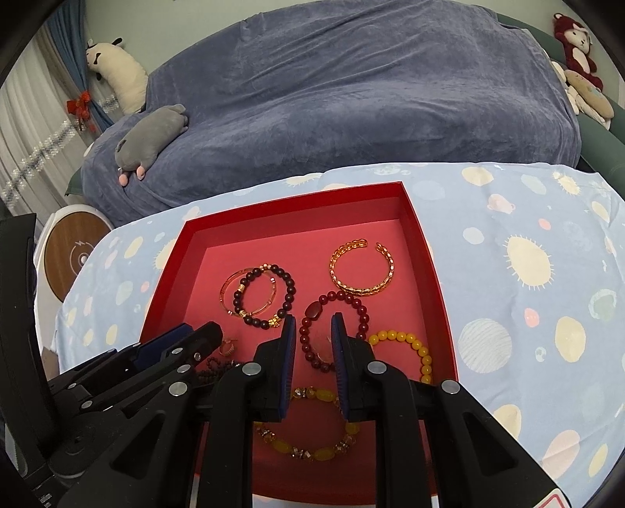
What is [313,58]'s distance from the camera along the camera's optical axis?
2.484 feet

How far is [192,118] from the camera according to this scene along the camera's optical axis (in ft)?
3.265

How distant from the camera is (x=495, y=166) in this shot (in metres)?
0.264

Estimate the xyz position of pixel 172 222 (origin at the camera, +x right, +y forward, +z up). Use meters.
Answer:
(-0.247, 0.370, 0.072)

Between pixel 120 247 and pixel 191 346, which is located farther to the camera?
pixel 120 247

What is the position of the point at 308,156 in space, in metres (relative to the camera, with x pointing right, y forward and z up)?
(-0.015, 0.687, 0.324)

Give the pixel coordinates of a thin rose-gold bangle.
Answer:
[229,291]

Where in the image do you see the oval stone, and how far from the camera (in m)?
(314, 310), 0.201 m

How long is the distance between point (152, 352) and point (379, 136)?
0.727 metres

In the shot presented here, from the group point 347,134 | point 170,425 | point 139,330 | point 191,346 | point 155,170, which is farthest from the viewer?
point 155,170

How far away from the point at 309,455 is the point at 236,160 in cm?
79.2

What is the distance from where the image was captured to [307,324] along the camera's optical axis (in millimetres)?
197

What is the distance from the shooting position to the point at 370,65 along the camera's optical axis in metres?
0.715

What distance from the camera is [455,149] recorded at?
0.601 m

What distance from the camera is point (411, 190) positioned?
271mm

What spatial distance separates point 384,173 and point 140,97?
5.615ft

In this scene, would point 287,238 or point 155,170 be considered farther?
point 155,170

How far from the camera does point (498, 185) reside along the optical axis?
0.789 feet

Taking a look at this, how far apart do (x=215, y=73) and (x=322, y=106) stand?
0.755m
